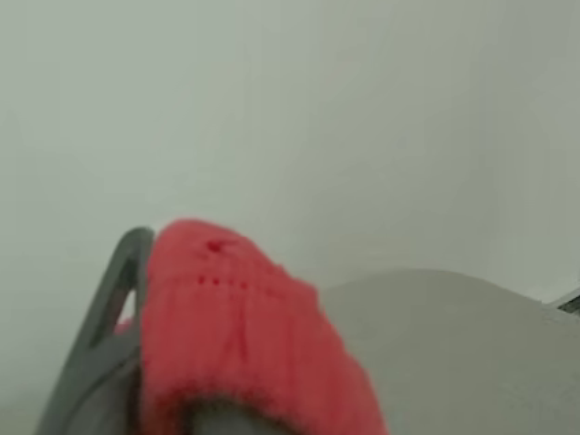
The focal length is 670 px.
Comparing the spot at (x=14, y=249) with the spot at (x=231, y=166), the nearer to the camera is the spot at (x=14, y=249).
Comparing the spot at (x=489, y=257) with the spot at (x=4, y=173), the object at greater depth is the spot at (x=489, y=257).
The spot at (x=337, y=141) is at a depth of 727 millimetres.
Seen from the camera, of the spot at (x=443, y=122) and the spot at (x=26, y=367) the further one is the spot at (x=443, y=122).
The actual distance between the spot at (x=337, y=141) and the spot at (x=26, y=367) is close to 389 millimetres.
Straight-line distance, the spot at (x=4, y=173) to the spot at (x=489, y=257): 755 millimetres.
